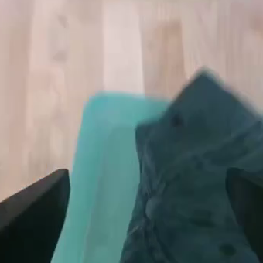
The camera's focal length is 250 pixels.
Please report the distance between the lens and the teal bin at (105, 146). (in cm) 27.5
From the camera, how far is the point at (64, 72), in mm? 301
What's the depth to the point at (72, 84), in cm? 29.6
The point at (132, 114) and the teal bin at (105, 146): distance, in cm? 4.6
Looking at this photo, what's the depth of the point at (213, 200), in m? 0.220
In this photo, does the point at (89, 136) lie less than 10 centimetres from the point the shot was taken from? No.
